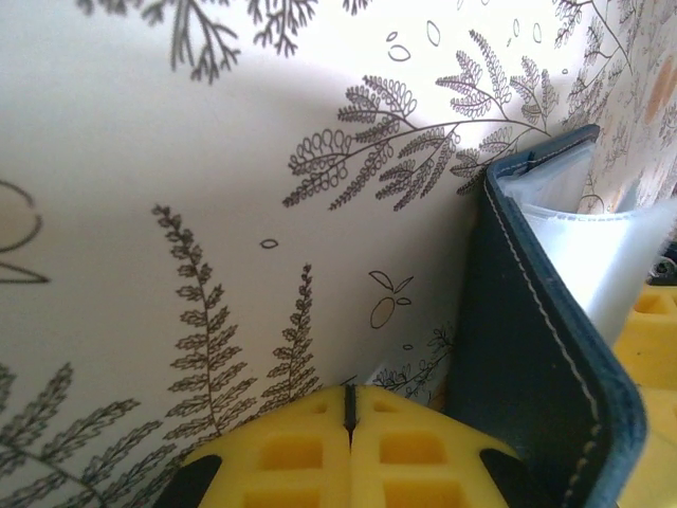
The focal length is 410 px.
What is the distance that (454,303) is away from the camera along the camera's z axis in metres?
0.124

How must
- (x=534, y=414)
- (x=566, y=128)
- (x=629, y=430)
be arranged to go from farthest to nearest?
(x=566, y=128) > (x=534, y=414) > (x=629, y=430)

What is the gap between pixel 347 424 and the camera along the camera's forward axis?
0.072m

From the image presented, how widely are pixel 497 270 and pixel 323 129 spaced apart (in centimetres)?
5.4

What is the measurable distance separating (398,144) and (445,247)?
1.52 inches

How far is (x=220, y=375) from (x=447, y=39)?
0.074m

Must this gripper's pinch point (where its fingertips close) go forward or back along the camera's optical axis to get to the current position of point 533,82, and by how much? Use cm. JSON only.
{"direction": "forward", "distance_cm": 1.9}

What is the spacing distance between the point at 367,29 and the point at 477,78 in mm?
39

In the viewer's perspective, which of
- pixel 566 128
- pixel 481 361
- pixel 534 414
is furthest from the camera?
pixel 566 128

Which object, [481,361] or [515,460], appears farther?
[481,361]

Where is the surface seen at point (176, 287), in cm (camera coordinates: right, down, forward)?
(-2.2, 0.4, 5.5)

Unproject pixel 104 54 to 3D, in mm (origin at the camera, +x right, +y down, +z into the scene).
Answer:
(-23, -20, 40)

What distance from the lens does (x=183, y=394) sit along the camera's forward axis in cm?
6.1

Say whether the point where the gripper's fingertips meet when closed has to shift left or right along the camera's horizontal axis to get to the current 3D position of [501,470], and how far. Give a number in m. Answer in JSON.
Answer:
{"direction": "right", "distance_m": 0.021}

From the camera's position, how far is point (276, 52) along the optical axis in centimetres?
5.4

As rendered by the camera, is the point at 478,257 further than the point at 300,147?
Yes

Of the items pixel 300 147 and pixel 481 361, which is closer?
pixel 300 147

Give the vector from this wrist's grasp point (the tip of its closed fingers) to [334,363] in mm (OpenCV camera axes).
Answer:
(-3, -11, -5)

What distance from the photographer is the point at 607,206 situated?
25.0 centimetres

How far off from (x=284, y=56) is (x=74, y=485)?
63 mm

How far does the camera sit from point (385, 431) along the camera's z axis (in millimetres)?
70

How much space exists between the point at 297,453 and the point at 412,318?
0.158 feet

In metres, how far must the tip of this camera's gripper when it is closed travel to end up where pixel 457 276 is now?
0.050

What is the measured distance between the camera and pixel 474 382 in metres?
0.111

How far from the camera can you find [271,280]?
67mm

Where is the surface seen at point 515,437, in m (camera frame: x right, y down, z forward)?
(0.034, 0.036, 0.080)

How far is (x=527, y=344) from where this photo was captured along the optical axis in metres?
0.077
